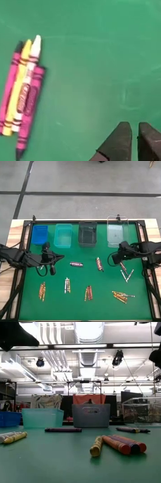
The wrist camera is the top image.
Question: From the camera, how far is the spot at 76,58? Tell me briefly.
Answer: I'd estimate 21.3 cm.

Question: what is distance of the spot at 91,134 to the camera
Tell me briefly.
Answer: I'd estimate 20.1 cm.

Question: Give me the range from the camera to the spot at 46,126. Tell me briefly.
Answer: Roughly 21.9 cm.

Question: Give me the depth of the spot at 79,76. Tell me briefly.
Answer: It's about 21.1 cm away.

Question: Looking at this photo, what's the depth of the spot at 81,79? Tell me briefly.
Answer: Somewhere near 21.0 cm.

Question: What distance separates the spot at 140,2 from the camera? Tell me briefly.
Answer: It's about 19.6 cm away.

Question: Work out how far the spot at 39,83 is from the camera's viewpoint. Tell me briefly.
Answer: Its depth is about 22.0 cm.

